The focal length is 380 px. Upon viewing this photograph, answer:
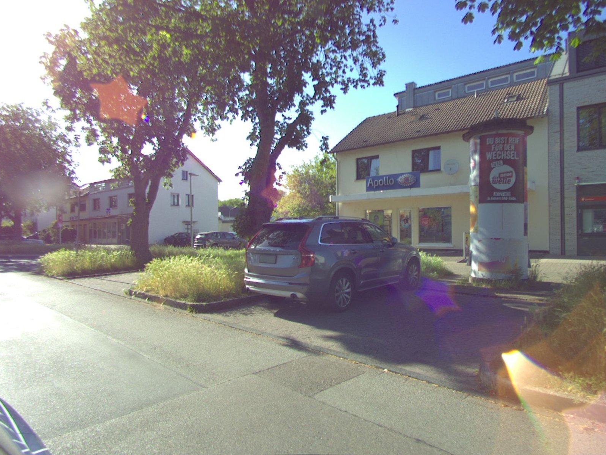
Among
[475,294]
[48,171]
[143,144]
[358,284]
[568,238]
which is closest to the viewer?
[358,284]

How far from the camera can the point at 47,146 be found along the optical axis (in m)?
31.0

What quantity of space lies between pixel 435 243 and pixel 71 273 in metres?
16.1

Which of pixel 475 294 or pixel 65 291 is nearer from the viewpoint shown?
pixel 475 294

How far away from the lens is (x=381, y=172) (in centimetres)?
2148

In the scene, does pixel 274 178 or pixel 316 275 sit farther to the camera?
pixel 274 178

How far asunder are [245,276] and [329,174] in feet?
147

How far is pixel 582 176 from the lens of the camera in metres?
15.5

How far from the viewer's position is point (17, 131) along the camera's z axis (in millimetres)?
27348

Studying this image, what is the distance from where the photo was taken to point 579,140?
15851 millimetres

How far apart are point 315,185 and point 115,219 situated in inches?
954

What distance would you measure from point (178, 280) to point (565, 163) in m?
16.2

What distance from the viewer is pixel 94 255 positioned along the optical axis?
14.1 metres

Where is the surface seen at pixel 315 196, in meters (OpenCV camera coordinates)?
(1.90, -4.34, 55.14)

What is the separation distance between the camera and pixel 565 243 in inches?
626

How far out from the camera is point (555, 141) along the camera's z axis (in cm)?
1601

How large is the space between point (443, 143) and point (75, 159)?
101 ft

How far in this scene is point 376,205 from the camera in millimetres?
21677

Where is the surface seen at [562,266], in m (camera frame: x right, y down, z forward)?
(8.46, 1.22, 12.13)

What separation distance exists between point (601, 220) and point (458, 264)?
272 inches

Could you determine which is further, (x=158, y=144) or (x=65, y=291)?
(x=158, y=144)

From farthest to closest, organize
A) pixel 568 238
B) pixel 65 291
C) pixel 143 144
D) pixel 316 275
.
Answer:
1. pixel 568 238
2. pixel 143 144
3. pixel 65 291
4. pixel 316 275

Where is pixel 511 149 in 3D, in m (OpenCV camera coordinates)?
(5.07, -1.85, 9.09)
